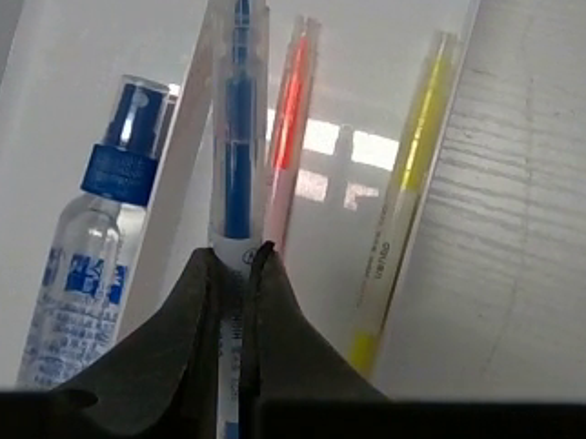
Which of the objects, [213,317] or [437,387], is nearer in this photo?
[213,317]

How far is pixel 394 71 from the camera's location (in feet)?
0.776

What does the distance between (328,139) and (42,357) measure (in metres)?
0.121

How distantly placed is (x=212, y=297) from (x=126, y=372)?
0.107 ft

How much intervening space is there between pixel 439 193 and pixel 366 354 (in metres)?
0.058

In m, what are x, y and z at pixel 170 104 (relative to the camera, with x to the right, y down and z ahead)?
(-0.042, -0.039, 0.241)

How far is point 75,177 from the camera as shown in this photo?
252 millimetres

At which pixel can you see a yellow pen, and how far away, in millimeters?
(412, 163), 236 millimeters

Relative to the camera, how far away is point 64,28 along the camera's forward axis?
25.2cm

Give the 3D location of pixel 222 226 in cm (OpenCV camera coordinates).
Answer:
(-1.3, 0.1, 13.5)

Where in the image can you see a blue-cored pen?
(235, 88)

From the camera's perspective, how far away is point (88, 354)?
22.8 centimetres

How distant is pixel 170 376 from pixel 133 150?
0.157 metres

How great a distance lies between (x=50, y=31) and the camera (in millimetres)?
253

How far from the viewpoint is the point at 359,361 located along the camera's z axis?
0.780 feet

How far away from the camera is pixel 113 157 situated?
229 mm

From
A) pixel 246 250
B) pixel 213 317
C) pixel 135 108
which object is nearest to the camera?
pixel 213 317

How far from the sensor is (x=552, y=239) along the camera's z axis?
0.232 meters

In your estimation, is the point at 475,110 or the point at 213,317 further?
the point at 475,110

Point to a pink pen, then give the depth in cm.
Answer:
(292, 117), 24.1 cm
